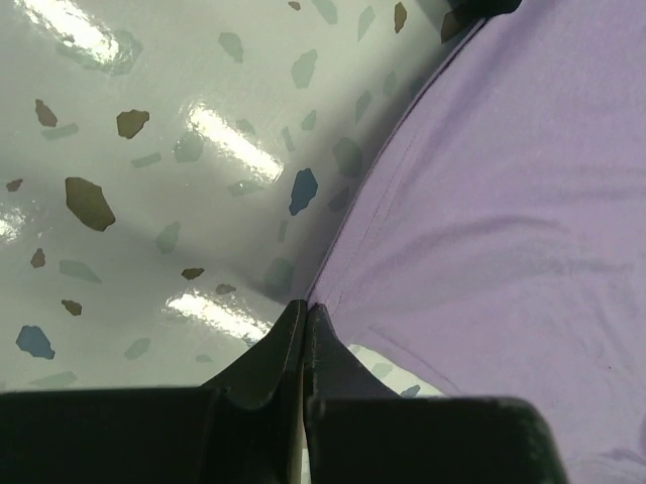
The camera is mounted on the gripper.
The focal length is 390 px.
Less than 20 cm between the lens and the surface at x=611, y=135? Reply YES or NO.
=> NO
